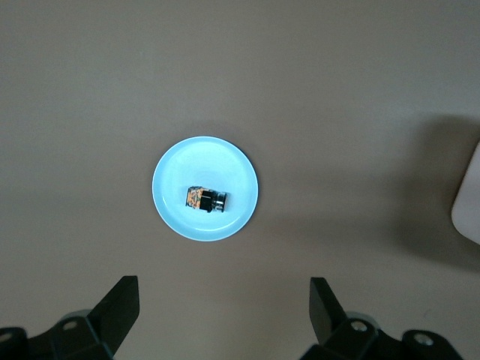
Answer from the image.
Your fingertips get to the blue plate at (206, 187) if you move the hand 5 cm left, 2 cm up and 36 cm forward.
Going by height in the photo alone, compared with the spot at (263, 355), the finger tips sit higher.
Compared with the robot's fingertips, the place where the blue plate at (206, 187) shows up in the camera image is higher.
